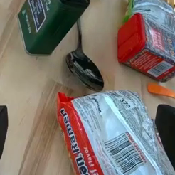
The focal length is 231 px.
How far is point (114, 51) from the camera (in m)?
0.324
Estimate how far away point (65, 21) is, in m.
0.215
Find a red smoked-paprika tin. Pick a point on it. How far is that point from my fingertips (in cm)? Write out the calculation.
Where the fingertips would meet: pixel (83, 114), depth ~ 11.0 cm
Red smoked-paprika tin: pixel (152, 44), depth ~ 29.3 cm
Forward = object depth - fingertip depth = 29.3 - 11.0 = 18.3 cm
Right of the fingertips ~ 10.6 cm
Down from the fingertips ~ -5.7 cm
Distance = sqrt(forward**2 + right**2 + down**2) = sqrt(18.3**2 + 10.6**2 + (-5.7)**2) = 21.9 cm
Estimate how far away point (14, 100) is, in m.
0.214
